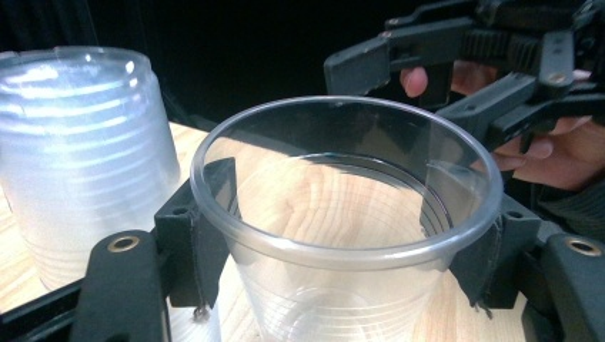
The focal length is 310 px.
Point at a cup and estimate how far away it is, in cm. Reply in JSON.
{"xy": [333, 261], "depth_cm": 5.8}
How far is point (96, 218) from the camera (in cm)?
9.7
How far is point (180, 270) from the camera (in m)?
0.08
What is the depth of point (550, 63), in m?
0.12
